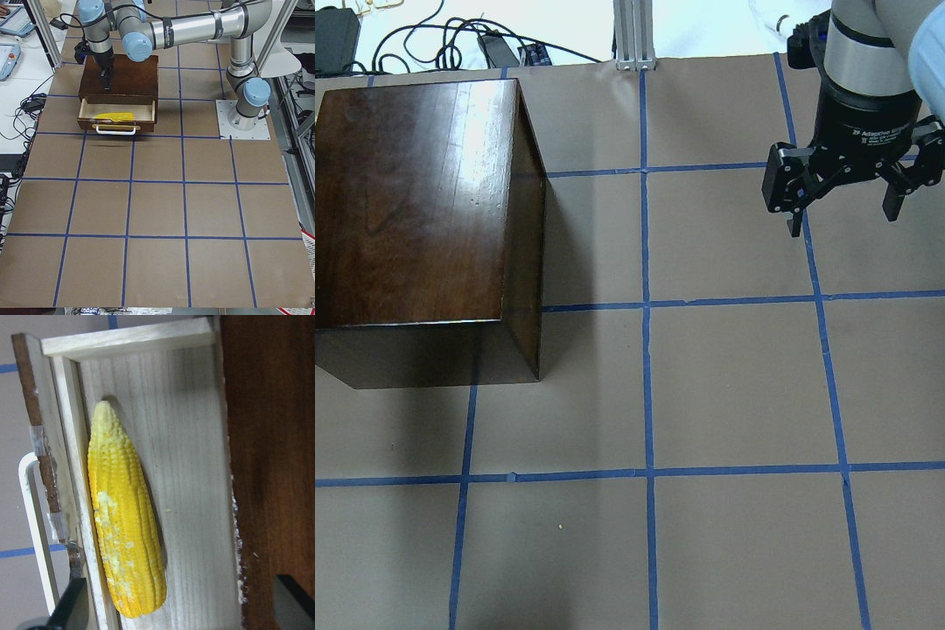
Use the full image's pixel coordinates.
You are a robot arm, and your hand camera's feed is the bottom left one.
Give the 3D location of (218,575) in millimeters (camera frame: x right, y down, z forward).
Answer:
(65, 109, 322)

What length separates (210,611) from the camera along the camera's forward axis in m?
0.332

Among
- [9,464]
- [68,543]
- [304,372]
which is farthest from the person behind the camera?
[9,464]

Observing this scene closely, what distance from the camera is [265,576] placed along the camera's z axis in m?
0.208

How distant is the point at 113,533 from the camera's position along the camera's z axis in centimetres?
25.5

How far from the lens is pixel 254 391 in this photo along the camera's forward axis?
7.36 inches

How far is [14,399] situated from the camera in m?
0.385

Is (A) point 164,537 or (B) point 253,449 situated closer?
(B) point 253,449

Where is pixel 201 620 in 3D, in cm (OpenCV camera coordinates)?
(4.8, 16.3, 33.5)

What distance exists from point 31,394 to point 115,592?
0.179m

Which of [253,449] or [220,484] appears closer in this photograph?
[253,449]

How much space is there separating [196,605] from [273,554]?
0.157 meters

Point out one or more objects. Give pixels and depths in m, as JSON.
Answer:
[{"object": "pulled-out drawer", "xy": [192, 445], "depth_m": 0.292}, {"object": "corn", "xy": [127, 538], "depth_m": 0.257}]

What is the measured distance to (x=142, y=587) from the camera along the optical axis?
267mm

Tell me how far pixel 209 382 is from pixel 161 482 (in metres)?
0.104

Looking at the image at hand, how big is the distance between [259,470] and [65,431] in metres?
0.145

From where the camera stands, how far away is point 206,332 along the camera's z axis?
220 mm

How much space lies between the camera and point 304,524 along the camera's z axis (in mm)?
202
